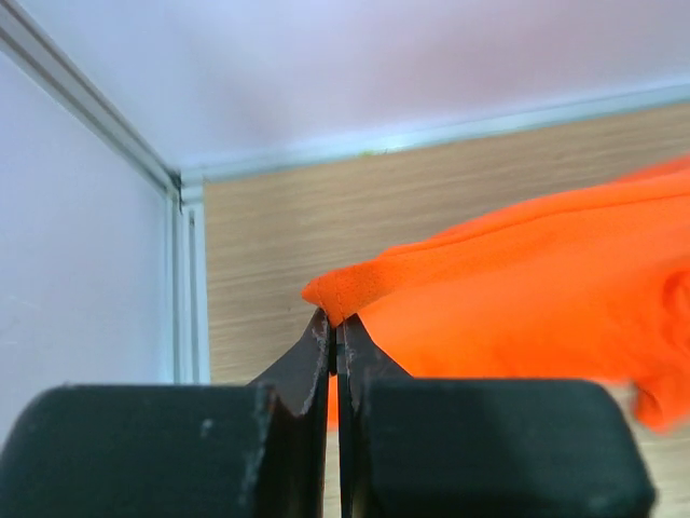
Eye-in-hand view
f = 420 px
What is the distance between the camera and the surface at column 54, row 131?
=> ~42.7 cm
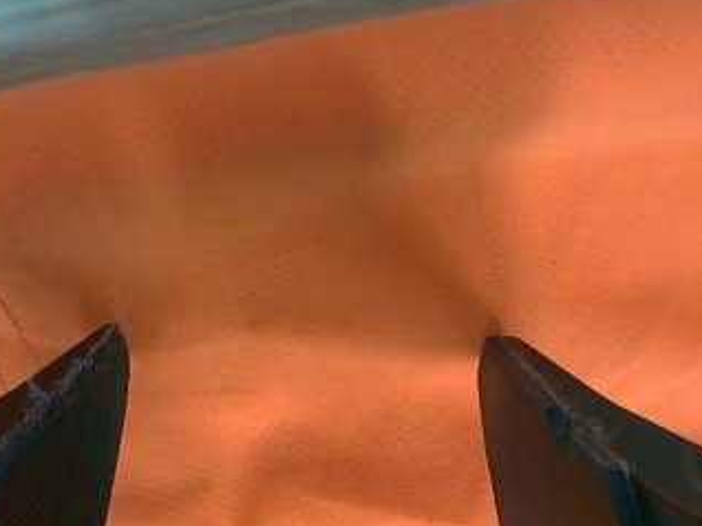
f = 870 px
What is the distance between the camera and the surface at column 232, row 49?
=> ~12.9 cm
